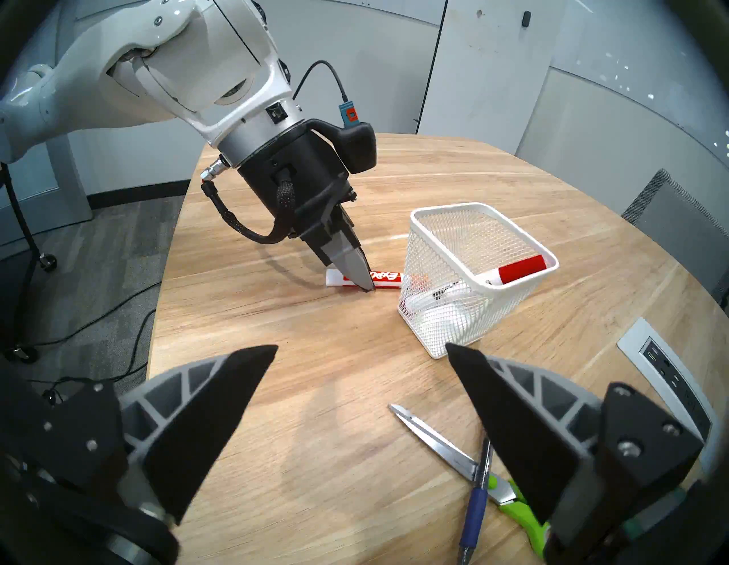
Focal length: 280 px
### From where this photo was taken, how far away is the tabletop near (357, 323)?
about 27.1 cm

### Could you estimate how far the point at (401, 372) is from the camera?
about 23.8 cm

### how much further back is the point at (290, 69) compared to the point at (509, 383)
about 150.1 cm

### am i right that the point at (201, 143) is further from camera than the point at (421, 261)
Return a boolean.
true

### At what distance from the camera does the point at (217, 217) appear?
about 36.8 cm

